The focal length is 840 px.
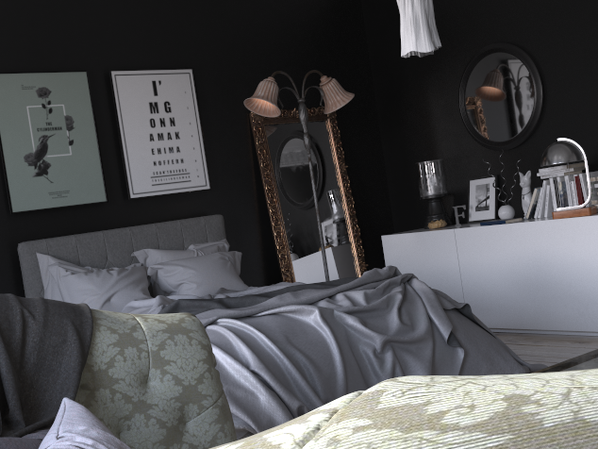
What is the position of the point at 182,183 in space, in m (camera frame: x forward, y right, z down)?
(7.16, -1.00, -0.35)

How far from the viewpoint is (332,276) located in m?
7.88

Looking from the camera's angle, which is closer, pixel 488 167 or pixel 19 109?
pixel 19 109

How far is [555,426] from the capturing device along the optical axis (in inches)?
12.2

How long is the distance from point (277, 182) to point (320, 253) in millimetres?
779

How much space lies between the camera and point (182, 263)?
21.2 feet

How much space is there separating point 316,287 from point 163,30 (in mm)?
3038

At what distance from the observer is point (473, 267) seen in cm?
691

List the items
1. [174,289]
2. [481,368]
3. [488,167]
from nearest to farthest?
1. [481,368]
2. [174,289]
3. [488,167]

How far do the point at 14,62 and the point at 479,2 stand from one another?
393cm

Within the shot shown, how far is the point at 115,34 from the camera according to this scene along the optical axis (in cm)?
696

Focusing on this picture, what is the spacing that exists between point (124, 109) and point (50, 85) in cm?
63

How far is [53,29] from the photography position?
665 cm

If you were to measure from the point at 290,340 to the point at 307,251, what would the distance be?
3312 millimetres

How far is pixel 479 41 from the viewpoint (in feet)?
24.3

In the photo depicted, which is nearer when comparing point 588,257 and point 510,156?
point 588,257

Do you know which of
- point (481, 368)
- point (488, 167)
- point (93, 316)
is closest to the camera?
point (93, 316)

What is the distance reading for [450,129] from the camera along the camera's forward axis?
25.6ft

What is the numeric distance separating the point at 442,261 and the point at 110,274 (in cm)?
283

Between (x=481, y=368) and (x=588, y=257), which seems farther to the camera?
(x=588, y=257)

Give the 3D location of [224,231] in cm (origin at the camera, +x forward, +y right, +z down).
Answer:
(725, -65, 6)

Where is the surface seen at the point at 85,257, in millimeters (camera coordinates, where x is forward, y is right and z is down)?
(6481, -1659, 253)

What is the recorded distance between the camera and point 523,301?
6.54 metres
